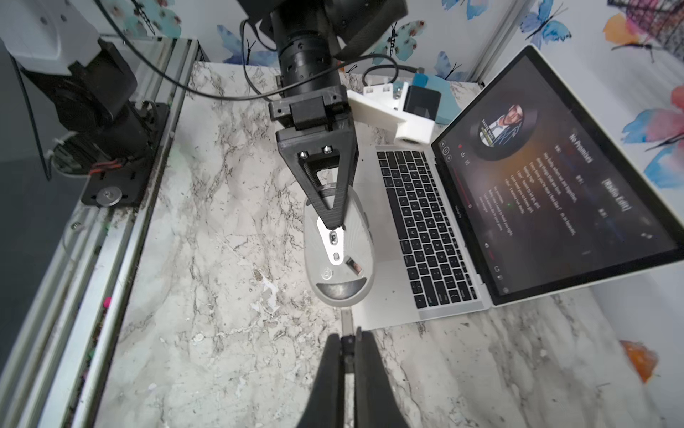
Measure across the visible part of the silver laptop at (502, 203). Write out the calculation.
Actual size: about 30.2 cm
Edge pixels: (478, 95), (524, 299)
Apparent size = sqrt((524 - 478)^2 + (299 - 95)^2) = 209 px
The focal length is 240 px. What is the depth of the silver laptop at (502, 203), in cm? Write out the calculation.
Depth = focal length * actual size / apparent size = 240 * 30.2 / 209 = 34.7 cm
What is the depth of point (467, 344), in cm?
33.3
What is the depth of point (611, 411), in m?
0.320
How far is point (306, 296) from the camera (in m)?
0.331
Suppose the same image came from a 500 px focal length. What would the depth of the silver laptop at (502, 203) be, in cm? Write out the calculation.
Depth = focal length * actual size / apparent size = 500 * 30.2 / 209 = 72.2 cm
